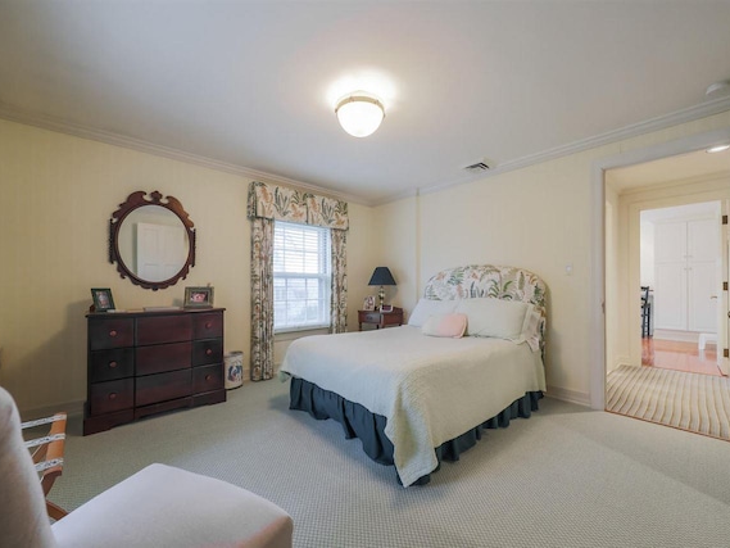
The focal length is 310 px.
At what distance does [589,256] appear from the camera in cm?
294

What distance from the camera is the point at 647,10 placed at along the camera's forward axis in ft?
5.12

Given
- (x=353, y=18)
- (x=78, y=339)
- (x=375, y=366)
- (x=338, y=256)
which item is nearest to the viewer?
(x=353, y=18)

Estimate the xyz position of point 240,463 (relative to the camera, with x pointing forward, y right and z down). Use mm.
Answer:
(1971, -795, 1208)

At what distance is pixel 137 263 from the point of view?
116 inches

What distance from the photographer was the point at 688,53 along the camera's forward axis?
184cm

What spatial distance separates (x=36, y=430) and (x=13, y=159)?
2.10 meters

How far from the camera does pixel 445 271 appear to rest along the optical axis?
13.2 ft

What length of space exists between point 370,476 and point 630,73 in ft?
9.74

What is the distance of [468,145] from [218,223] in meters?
2.77

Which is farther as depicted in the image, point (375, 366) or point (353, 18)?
point (375, 366)

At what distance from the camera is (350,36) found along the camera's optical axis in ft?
5.57

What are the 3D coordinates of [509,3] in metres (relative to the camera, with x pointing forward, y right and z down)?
(1.51, 0.69, -1.30)

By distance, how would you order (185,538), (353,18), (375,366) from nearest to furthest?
(185,538) → (353,18) → (375,366)

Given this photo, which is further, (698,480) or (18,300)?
(18,300)

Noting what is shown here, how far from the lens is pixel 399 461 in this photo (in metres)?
1.78

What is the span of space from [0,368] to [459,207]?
4.55 m

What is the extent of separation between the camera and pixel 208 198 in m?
3.42

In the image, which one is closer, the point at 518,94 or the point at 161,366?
the point at 518,94

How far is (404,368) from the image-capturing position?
76.2 inches

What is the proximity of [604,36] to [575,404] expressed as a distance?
9.45 feet

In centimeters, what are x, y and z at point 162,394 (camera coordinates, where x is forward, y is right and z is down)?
(265, -175, 104)

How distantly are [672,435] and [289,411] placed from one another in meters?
2.99
